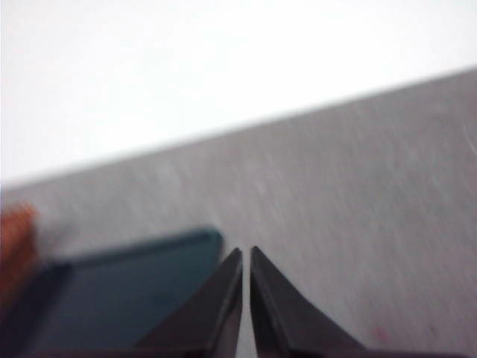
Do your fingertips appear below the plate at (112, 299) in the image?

no

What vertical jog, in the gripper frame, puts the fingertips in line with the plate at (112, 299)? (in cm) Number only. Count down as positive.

18.0

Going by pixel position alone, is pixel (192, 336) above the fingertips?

no

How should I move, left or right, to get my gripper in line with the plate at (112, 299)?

left

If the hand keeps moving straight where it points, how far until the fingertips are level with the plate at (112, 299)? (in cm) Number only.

18.6

